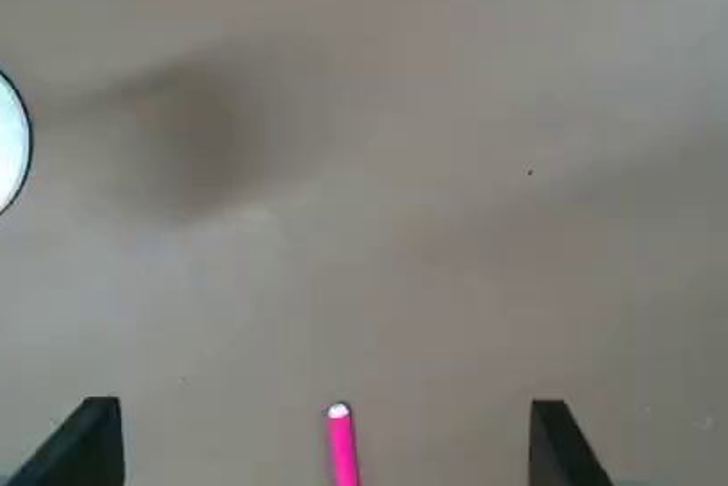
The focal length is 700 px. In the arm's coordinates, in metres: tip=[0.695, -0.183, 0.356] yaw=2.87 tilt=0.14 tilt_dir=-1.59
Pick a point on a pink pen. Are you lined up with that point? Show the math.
Pink pen: at (341, 444)
Where the gripper would land: (382, 259)
Gap right in the picture ≈ -0.031 m
Gap up in the picture ≈ -0.135 m
Picture right, in the arm's axes = (cos(yaw), sin(yaw)) = (cos(2.87), sin(2.87)) = (-0.963, 0.268)
Picture up, in the arm's axes = (-sin(yaw), cos(yaw)) = (-0.268, -0.963)
Move = gap right * picture right + gap up * picture up = -0.031 * (-0.963, 0.268) + (-0.135) * (-0.268, -0.963) = (0.066, 0.122) m
Goal = tip + move = (0.695, -0.183) + (0.066, 0.122) = (0.761, -0.061) m
Distance to move = sqrt(0.066^2 + 0.122^2) = 0.139 m
Lined up (within 0.02 m)? 0.139 >= 0.02, so no
